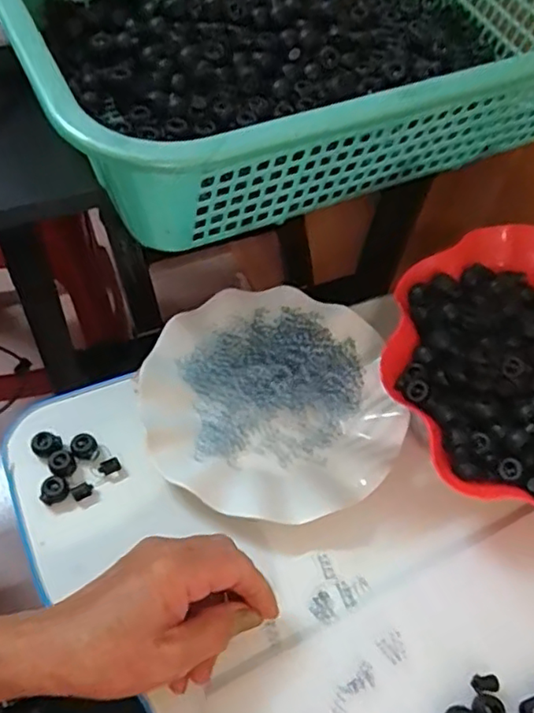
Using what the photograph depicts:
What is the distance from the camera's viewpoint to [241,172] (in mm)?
338

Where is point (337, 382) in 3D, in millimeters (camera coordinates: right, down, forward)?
(50, 23, 447)

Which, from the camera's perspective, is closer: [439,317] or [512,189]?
[439,317]

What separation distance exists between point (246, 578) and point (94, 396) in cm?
18.7

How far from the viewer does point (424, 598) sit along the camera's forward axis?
0.371 metres

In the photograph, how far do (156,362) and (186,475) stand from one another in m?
0.092

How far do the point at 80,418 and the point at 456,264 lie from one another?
29.1 centimetres

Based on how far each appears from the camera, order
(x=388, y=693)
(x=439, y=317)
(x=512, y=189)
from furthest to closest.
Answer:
(x=512, y=189) → (x=439, y=317) → (x=388, y=693)

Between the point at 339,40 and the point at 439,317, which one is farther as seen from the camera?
the point at 339,40

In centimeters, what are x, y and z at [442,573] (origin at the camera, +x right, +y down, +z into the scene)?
(11.1, 14.2, 38.3)

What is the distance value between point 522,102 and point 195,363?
26.8 centimetres

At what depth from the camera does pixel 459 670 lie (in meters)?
0.346

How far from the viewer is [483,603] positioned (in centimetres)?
37.5

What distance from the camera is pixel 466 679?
34.3cm

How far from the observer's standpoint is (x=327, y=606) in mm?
370

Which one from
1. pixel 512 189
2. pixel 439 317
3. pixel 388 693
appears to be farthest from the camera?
pixel 512 189

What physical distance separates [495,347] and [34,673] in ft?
1.115

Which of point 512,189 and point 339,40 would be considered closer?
point 339,40

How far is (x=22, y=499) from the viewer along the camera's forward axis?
38.9 centimetres

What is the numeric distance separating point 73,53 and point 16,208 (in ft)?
0.461

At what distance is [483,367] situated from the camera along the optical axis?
1.320 feet

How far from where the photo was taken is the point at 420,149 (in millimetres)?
408

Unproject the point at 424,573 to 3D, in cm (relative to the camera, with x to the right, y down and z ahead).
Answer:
(10.0, 14.2, 38.3)
